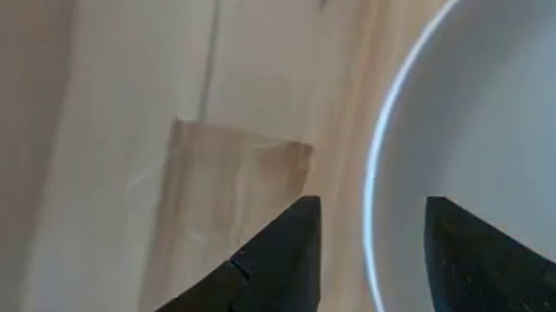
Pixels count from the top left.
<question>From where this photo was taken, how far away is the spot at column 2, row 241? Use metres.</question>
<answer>0.160</answer>
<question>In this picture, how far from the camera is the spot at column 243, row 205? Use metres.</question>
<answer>0.165</answer>
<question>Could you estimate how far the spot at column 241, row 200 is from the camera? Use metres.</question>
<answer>0.165</answer>
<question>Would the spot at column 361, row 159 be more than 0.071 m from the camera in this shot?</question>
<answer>yes</answer>
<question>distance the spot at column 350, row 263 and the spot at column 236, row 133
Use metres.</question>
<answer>0.057</answer>
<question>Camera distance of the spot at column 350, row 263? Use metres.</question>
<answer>0.171</answer>
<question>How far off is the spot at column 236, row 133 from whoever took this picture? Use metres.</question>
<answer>0.163</answer>
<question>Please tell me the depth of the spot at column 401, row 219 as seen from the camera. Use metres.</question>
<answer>0.170</answer>
